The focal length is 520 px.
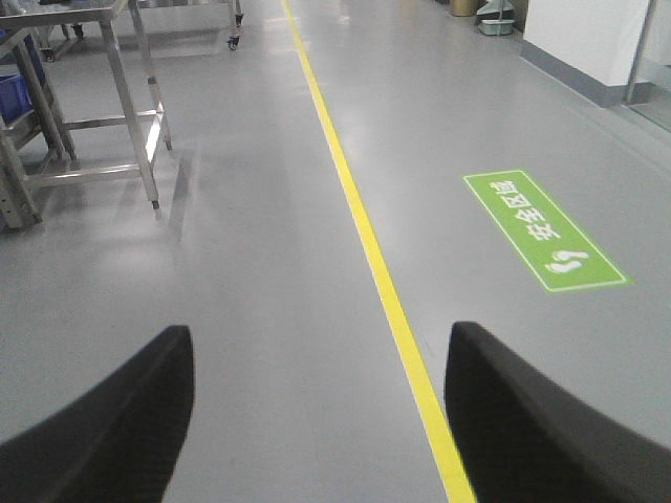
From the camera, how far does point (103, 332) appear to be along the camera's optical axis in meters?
1.549

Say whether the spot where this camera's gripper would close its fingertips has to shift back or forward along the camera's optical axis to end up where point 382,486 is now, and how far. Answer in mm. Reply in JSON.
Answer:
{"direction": "forward", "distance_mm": 1001}

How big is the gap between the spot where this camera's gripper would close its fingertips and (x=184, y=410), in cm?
3.2

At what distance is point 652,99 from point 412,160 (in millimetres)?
1305

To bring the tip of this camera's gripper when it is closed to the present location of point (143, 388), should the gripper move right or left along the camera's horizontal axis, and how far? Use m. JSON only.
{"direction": "left", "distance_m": 0.031}

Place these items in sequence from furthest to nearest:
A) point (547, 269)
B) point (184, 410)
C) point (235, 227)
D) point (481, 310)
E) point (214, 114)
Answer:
1. point (214, 114)
2. point (235, 227)
3. point (547, 269)
4. point (481, 310)
5. point (184, 410)

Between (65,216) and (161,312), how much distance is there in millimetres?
799

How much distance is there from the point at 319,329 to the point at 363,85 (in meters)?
2.080

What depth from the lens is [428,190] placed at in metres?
2.129

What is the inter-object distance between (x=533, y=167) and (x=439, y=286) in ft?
3.060

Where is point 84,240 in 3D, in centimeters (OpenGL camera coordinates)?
(-89.1, -4.2, -195.4)

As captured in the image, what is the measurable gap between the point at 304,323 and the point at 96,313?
650mm

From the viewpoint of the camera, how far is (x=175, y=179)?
91.34 inches

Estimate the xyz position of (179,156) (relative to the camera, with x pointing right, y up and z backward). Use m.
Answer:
(-0.688, 0.350, -2.505)

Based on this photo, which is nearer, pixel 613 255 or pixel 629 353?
pixel 629 353

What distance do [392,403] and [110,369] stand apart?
2.525ft

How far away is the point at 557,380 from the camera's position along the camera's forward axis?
4.340ft

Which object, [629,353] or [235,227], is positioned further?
[235,227]

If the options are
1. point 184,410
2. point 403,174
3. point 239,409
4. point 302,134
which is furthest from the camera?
point 302,134

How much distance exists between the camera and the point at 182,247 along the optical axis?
6.174 ft

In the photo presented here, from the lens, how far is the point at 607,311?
4.980ft

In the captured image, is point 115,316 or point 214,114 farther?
point 214,114

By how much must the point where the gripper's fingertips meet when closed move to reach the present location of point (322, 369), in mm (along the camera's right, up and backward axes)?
(-1, -346, -1270)

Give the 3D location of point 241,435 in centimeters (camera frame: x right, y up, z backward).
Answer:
(-19.2, -49.1, -124.0)

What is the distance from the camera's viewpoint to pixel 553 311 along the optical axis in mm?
1528

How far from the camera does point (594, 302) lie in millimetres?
1554

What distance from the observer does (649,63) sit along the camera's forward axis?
2570mm
